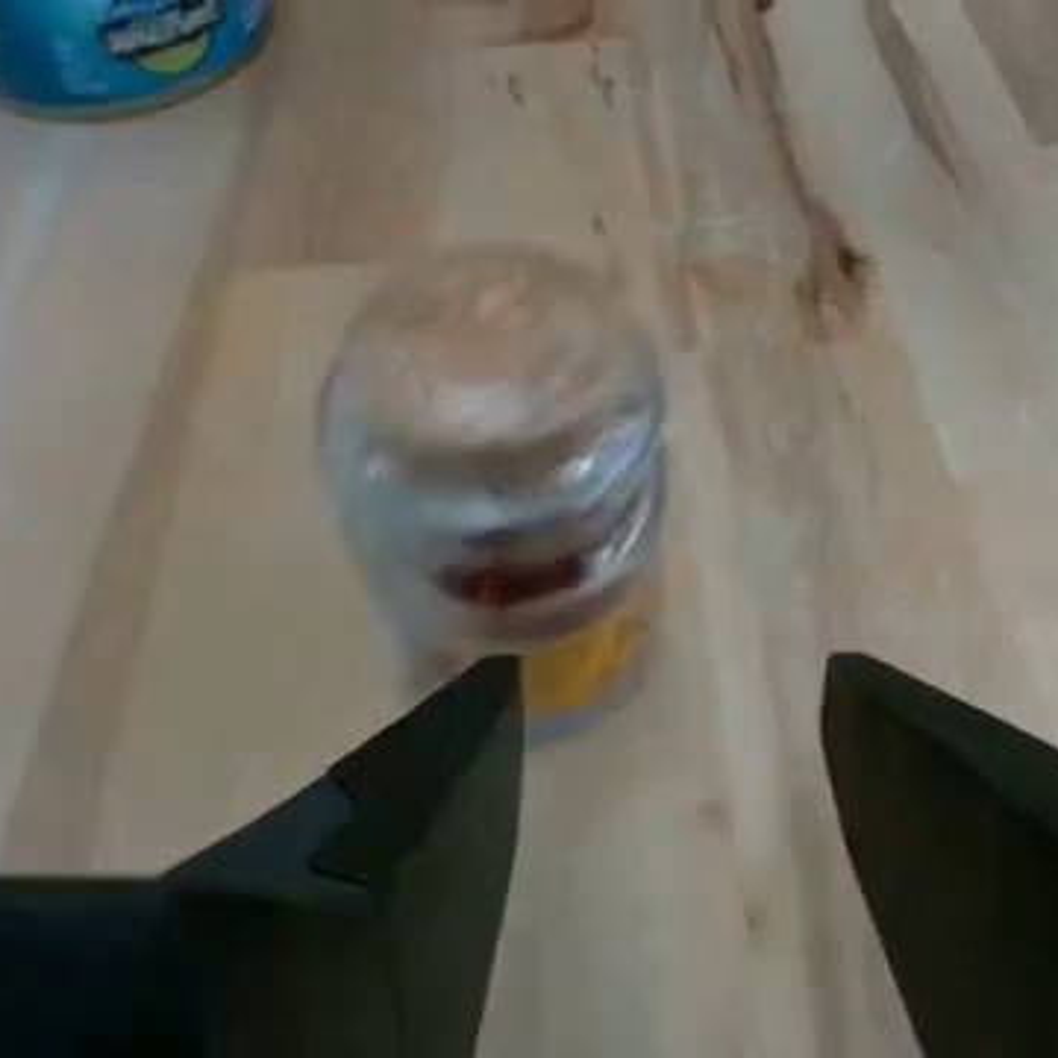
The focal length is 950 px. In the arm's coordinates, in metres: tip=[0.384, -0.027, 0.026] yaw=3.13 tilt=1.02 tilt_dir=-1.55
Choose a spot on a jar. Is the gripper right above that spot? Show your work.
Jar: at (501, 474)
Spot straight below the gripper: (648, 795)
Gap right in the picture ~ -0.014 m
Gap up in the picture ~ 0.009 m
Picture right, in the arm's axes = (cos(yaw), sin(yaw)) = (cos(3.13), sin(3.13)) = (-1.000, 0.012)
Picture up, in the arm's axes = (-sin(yaw), cos(yaw)) = (-0.012, -1.000)
Move = gap right * picture right + gap up * picture up = -0.014 * (-1.000, 0.012) + 0.009 * (-0.012, -1.000) = (0.014, -0.009) m
New position = tip + move = (0.384, -0.027) + (0.014, -0.009) = (0.398, -0.036) m
Distance to move = sqrt(0.014**2 + (-0.009)**2) = 0.017 m
Lined up (within 0.02 m)? 0.017 < 0.02, so yes
